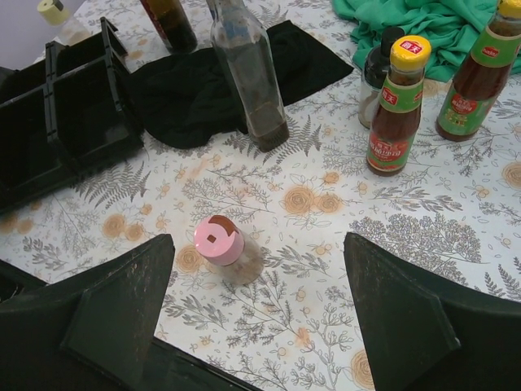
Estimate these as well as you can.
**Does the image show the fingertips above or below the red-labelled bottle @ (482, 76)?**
The fingertips appear below the red-labelled bottle @ (482, 76) in the image.

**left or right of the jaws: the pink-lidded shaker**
Hmm, left.

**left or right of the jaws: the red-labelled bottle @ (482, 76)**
Hmm, right.

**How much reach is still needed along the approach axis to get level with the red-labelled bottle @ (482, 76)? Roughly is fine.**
0.24 m forward.

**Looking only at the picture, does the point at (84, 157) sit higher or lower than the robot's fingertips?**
The point at (84, 157) is higher in the picture.

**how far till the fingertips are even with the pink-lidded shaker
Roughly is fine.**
That'd be 0.09 m.

